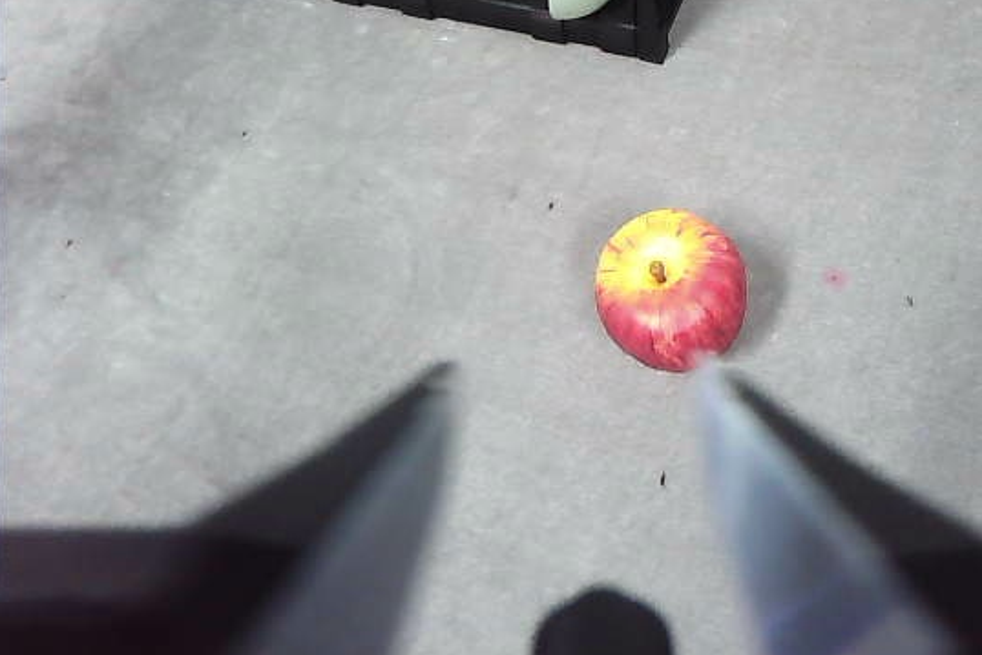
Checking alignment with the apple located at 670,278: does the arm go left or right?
right

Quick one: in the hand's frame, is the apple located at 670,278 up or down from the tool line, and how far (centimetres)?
down by 8.6 cm

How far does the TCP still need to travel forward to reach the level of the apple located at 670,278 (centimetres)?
about 22.0 cm

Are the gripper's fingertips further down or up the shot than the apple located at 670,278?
down

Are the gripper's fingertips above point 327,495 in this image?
yes

